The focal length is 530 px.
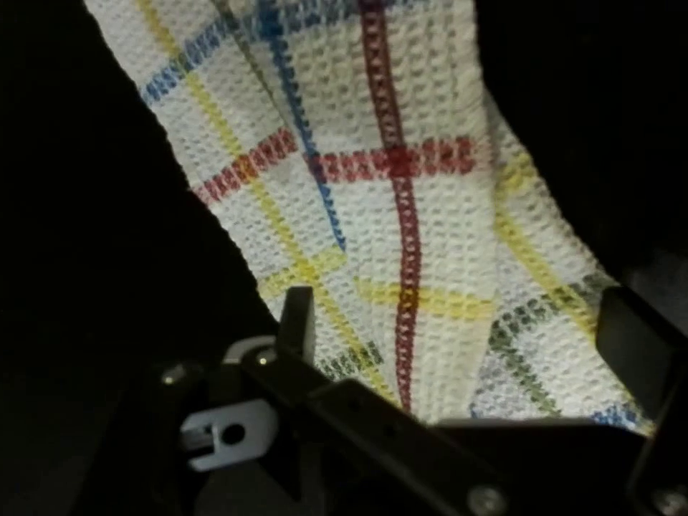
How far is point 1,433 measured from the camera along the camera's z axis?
1.335 ft

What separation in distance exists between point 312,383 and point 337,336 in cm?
11.2

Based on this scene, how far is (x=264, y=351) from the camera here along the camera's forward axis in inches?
4.62

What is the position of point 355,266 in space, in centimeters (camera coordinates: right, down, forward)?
(0.4, 0.3, 19.2)

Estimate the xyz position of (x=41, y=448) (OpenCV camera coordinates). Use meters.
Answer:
(-0.217, 0.138, 0.386)

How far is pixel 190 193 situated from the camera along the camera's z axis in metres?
0.230

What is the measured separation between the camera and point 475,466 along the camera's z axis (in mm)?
75

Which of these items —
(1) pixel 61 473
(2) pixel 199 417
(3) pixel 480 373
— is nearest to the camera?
(2) pixel 199 417

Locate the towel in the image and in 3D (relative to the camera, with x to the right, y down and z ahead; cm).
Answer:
[445,222], at (3.3, -1.1, 16.8)

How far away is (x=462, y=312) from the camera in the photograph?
177mm

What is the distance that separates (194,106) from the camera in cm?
20.2

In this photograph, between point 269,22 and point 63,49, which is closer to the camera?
point 269,22

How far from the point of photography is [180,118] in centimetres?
20.8

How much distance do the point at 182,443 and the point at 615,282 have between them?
5.32 inches

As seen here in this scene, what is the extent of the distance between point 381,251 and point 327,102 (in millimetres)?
53

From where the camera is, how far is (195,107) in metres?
0.202

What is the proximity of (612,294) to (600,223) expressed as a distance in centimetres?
2.4

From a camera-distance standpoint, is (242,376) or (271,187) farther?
(271,187)
